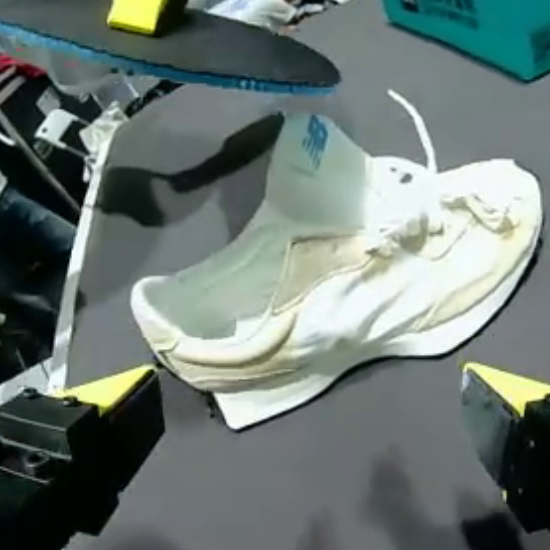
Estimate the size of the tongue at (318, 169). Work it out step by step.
Actual span ≈ 5.8 cm
Opposite edges: (312, 225), (324, 117)
Span in pixels = √((324 − 312)² + (225 − 117)²) = 109 px
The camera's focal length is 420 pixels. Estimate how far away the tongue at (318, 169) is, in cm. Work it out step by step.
Distance = focal length × actual span ÷ span in pixels = 420 × 5.8 ÷ 109 = 22.3 cm
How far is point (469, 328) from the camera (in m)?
0.254
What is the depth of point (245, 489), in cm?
24.4
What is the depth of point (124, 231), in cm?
55.7
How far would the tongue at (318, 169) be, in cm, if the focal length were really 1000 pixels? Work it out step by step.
Distance = focal length × actual span ÷ span in pixels = 1000 × 5.8 ÷ 109 = 53.2 cm
